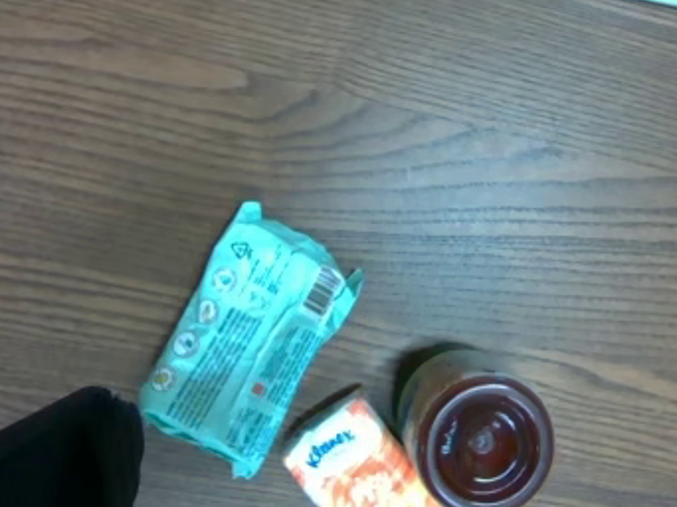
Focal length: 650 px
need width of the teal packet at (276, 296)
Approximately 70 millimetres.
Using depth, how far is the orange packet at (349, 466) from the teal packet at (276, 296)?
I'd say 95 millimetres.
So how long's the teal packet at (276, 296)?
I'd guess 115 millimetres.
